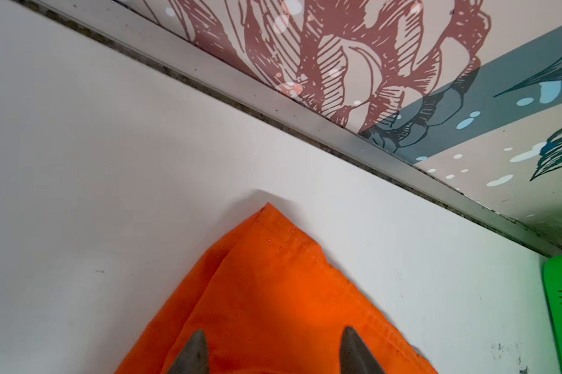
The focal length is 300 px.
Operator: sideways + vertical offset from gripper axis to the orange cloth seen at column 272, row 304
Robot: Move 0.001 m to the right and 0.041 m down.
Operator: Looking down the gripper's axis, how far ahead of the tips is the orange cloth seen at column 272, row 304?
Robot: Still 0.049 m.
